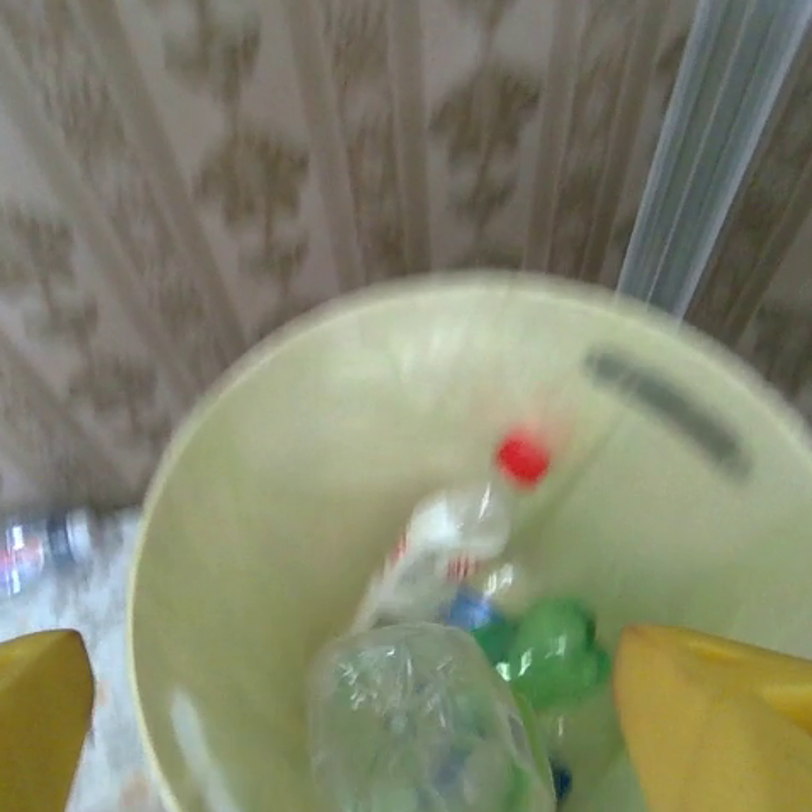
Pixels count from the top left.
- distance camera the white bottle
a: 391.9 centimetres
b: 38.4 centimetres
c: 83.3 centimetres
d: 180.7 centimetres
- b
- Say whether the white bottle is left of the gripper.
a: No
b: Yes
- a
